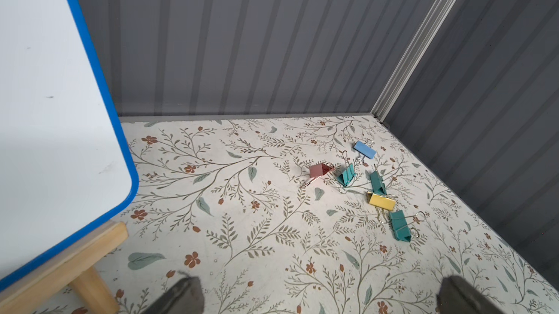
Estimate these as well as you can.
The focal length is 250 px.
The lateral and vertical move bringing the gripper in line with the whiteboard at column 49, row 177 is 169 millimeters left and 0 millimeters up.
The whiteboard sits 158 millimeters from the camera.
The forward distance from the fingertips along the approach axis to the teal clip at column 378, row 186 is 352 millimeters.
Measured sideways from the fingers, the position of the teal clip at column 378, row 186 is 122 millimeters right.
